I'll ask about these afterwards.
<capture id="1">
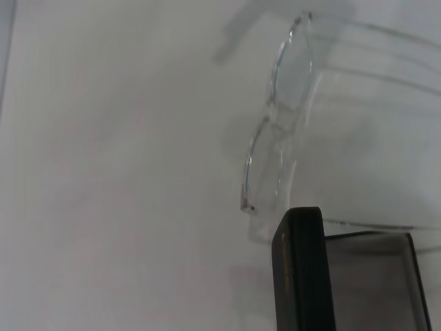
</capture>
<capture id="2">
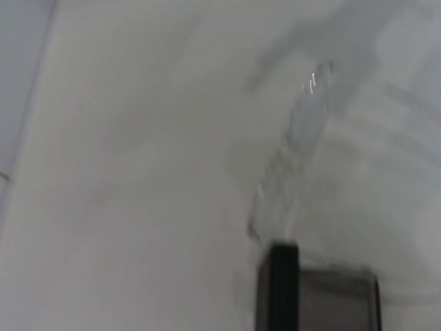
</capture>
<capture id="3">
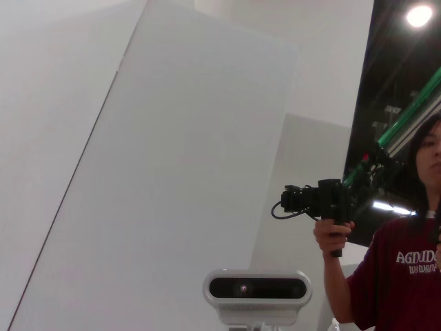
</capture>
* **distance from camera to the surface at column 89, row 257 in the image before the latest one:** 40.0 cm
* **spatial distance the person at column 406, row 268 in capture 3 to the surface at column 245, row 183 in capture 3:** 48.4 cm
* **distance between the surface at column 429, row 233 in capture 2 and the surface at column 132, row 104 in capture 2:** 31.9 cm
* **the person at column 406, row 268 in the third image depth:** 105.3 cm
